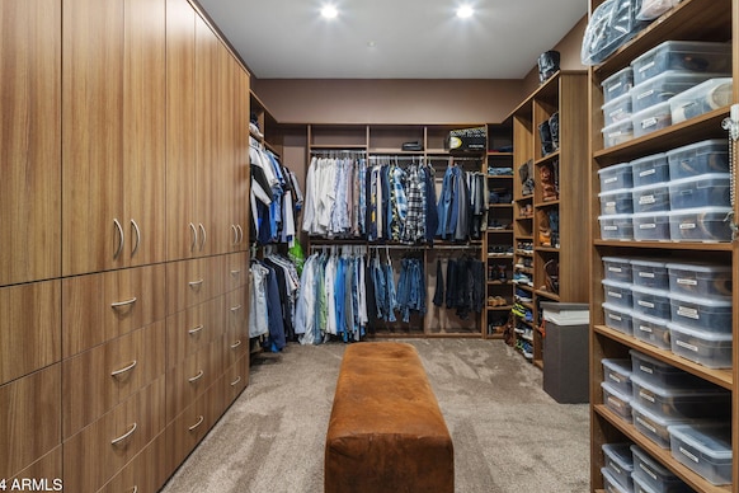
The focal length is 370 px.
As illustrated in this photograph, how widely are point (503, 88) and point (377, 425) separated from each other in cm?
406

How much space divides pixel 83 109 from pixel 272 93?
11.0ft

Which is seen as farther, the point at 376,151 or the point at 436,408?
the point at 376,151

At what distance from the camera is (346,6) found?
110 inches

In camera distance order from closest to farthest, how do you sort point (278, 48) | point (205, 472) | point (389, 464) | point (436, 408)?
point (389, 464) → point (436, 408) → point (205, 472) → point (278, 48)

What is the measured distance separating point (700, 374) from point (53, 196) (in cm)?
192

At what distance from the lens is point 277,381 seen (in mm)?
2899

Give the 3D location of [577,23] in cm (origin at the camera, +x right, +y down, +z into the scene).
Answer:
(174, -187, 298)

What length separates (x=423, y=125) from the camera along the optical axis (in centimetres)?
404

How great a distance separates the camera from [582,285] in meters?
2.77

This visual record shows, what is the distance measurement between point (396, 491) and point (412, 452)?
0.14 metres

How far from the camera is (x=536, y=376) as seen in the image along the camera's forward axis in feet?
9.86

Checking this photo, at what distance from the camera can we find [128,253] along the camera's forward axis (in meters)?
1.38

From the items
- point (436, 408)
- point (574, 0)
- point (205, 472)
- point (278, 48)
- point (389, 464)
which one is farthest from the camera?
point (278, 48)

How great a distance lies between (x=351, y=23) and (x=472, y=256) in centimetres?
268

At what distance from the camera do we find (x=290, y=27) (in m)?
3.12

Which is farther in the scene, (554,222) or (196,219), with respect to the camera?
(554,222)

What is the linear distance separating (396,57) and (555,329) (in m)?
2.90

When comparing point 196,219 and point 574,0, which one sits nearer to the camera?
point 196,219

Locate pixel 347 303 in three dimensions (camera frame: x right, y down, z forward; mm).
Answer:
(-231, 596, 3892)

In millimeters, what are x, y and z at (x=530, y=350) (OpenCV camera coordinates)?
(1494, 958, 3380)

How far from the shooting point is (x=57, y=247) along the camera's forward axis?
1.07 meters

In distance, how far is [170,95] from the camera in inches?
65.4
